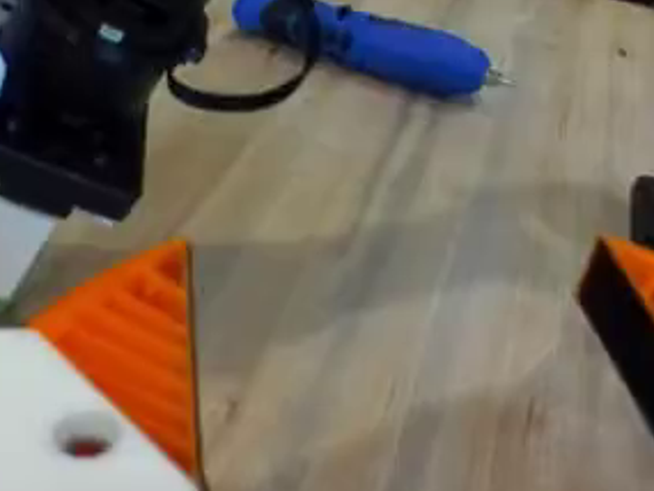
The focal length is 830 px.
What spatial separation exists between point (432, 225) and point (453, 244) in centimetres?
1.9

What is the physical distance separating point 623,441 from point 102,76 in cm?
28.9

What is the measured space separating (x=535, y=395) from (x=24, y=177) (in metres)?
0.268

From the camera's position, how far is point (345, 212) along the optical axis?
1.677ft

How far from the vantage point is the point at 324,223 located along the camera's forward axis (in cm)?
49.6

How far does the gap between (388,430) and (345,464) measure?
0.030 metres

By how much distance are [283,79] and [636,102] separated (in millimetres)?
292

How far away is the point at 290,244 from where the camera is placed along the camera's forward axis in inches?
18.62

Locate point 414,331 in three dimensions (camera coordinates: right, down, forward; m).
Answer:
(0.043, 0.043, 0.436)

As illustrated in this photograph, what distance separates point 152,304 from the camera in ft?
0.552

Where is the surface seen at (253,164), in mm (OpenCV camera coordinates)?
(-47, -52, 534)

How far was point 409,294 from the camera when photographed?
46.0cm

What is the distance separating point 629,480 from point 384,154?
26.3cm

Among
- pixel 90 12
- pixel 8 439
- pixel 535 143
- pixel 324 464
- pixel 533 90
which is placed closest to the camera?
pixel 8 439

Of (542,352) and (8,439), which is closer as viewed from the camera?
(8,439)

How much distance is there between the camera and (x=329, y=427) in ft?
1.226

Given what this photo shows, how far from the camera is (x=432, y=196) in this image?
545 mm

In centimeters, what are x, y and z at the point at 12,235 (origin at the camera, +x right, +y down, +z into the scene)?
(-11.2, -0.4, 28.7)

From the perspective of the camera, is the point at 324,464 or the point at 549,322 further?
the point at 549,322

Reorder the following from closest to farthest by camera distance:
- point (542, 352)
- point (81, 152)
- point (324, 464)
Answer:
1. point (81, 152)
2. point (324, 464)
3. point (542, 352)

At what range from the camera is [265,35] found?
0.690 meters

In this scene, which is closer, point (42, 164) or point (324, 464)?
point (42, 164)

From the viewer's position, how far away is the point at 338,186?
0.531 metres
